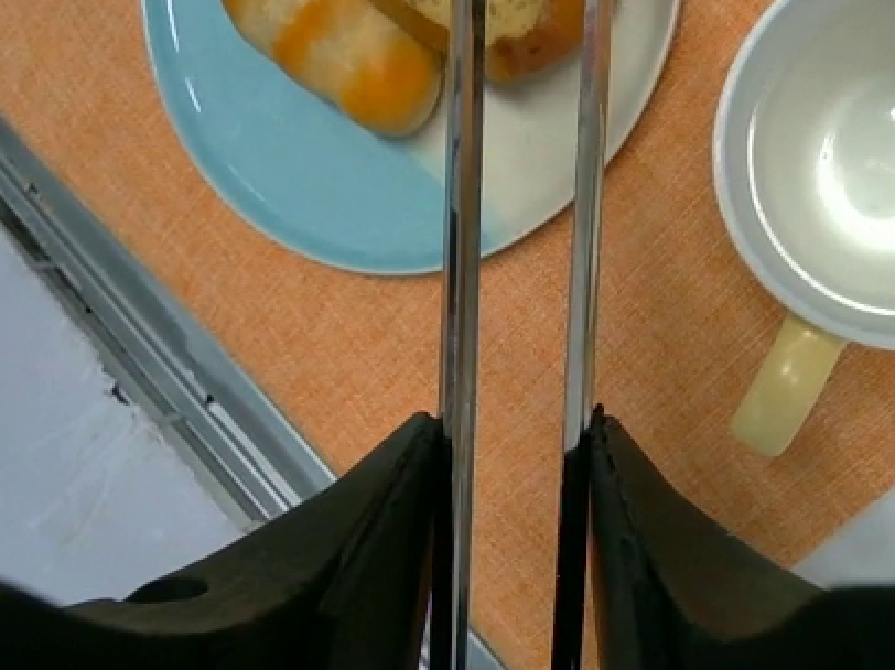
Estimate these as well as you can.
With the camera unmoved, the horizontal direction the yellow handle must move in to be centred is left.
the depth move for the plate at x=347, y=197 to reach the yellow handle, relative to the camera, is closer
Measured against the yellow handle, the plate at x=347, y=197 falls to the left in the image.
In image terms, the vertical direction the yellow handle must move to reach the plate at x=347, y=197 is up.
